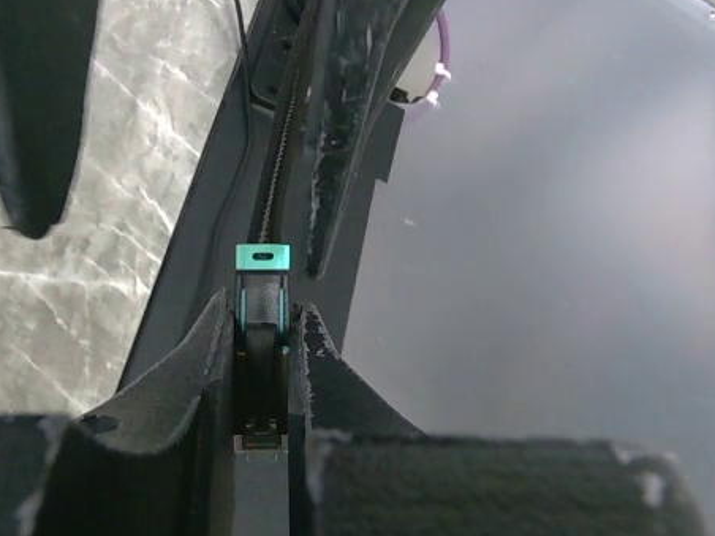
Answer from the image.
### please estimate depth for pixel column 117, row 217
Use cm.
In camera coordinates, pixel column 117, row 217 has a depth of 34.1 centimeters.

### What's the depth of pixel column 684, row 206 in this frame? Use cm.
Pixel column 684, row 206 sits 57.7 centimeters from the camera.

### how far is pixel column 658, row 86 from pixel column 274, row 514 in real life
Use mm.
distance from pixel column 274, row 514 to pixel column 658, row 86 is roughly 682 millimeters

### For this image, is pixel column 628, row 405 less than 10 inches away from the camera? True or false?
false

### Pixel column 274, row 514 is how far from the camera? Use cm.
The range from the camera to pixel column 274, row 514 is 3.1 centimeters.

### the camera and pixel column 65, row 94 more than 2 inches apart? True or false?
true

